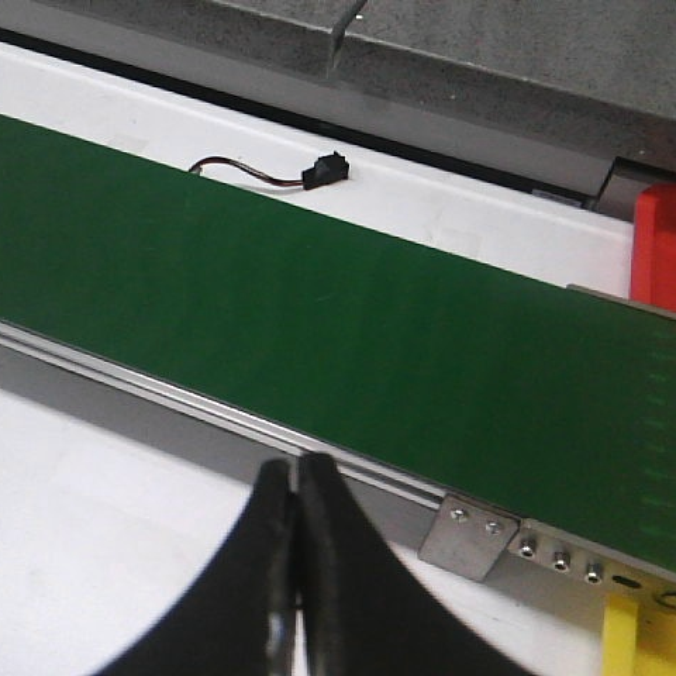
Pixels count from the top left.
- the yellow tray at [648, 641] horizontal side vs hand: Right
- the yellow tray approach-axis distance ahead of gripper: 16.7 centimeters
- the yellow tray up/down offset (gripper frame): Down: 19.3 centimeters
